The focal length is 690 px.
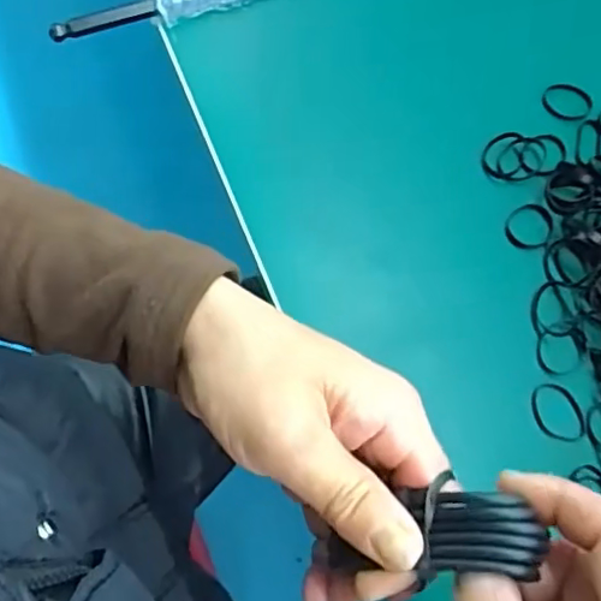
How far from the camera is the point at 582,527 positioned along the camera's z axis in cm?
21.5

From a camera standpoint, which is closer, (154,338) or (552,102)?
(154,338)

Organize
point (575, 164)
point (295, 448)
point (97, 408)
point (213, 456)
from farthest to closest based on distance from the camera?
point (213, 456), point (97, 408), point (575, 164), point (295, 448)

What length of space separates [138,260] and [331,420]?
9.2 centimetres

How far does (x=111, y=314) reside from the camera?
257 millimetres

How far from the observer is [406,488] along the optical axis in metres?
0.232

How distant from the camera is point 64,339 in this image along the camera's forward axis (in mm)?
278

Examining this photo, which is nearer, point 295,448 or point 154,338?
point 295,448

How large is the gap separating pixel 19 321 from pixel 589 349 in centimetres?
27.2

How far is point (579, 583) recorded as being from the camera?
22.7cm

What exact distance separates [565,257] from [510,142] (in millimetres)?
74

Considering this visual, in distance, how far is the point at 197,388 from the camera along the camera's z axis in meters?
0.236

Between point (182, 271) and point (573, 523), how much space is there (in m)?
0.153

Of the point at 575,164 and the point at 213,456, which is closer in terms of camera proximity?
the point at 575,164

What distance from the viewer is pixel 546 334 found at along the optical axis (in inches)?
14.06

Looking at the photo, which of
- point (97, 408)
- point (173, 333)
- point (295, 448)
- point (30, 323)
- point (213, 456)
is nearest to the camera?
point (295, 448)

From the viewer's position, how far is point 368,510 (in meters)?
0.223

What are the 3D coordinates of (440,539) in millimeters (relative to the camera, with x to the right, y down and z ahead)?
(44, 74, 222)

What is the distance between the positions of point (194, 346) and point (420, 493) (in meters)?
0.090

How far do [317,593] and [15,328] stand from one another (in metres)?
0.156

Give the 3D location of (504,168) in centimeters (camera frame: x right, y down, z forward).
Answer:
(11.3, -7.3, 38.6)

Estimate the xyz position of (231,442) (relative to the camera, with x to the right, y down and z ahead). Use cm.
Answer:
(-2.3, 4.6, 22.7)

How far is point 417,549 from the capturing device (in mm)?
216
